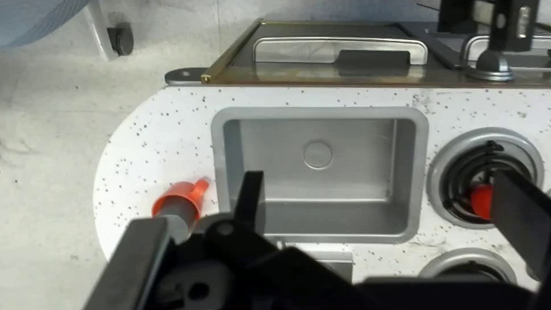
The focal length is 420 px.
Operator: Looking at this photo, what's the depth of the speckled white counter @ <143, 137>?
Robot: 51.2 centimetres
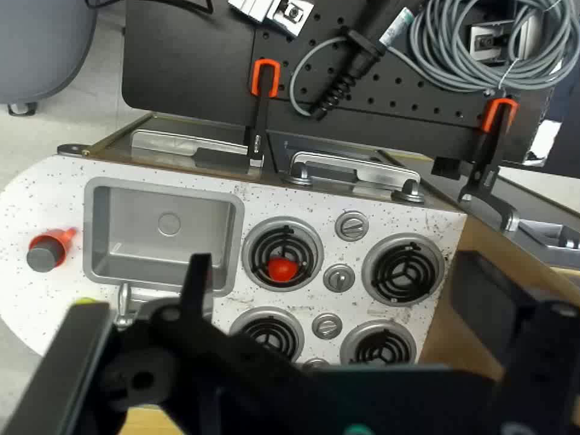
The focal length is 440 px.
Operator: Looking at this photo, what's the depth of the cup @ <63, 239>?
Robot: 64.6 centimetres
